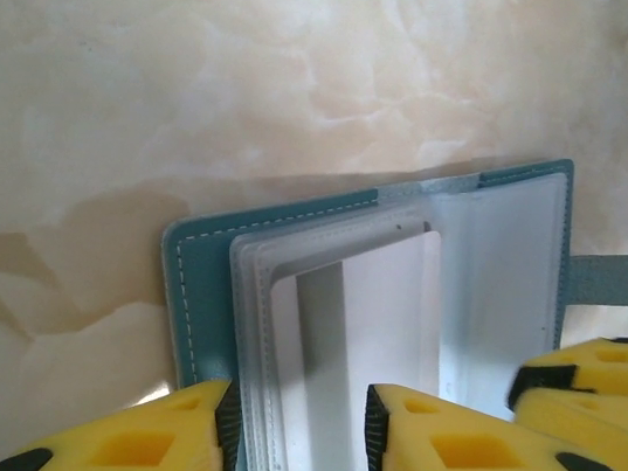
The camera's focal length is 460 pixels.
Going by depth from the camera, is the surface at (248, 278) the nearer one relative to the surface at (496, 219)?

yes

How far is the surface at (248, 278) away from the surface at (9, 237)? I need it in cm. Leave out the unit.

4.3

Looking at this photo, is the surface at (57, 271) or the surface at (554, 379) farther from where the picture was taken?

surface at (554, 379)

